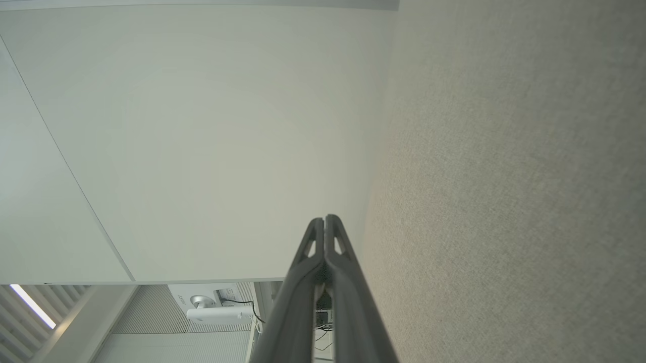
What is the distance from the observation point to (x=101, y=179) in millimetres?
717

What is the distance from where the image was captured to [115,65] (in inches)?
22.93

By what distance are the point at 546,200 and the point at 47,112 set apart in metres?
0.971

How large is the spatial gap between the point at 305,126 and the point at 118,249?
0.788m

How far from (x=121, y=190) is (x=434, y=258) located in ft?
2.901

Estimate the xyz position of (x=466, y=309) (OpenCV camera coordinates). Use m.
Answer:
(0.112, 0.083, 0.191)

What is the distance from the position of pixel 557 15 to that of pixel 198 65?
694 mm

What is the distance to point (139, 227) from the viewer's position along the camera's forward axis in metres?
0.821

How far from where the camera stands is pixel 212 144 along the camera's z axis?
71.1 centimetres

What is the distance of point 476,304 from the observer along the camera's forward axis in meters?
0.181

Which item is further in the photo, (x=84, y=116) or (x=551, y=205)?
(x=84, y=116)

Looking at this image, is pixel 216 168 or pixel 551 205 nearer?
pixel 551 205

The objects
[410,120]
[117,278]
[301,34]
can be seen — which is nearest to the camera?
[410,120]

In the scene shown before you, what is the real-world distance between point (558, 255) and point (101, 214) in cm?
105.8

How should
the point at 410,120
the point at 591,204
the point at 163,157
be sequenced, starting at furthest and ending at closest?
the point at 163,157
the point at 410,120
the point at 591,204

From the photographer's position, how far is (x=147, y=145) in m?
0.690

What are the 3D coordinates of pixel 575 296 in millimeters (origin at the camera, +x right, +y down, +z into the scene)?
(124, 46, 117)

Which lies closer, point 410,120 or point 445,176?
point 445,176

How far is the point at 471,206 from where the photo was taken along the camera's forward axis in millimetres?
182

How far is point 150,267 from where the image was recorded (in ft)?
3.010

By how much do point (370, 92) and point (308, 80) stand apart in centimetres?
17.0

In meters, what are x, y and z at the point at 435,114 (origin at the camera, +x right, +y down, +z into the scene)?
(0.104, -0.081, 0.227)

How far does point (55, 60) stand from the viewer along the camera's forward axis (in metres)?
0.544
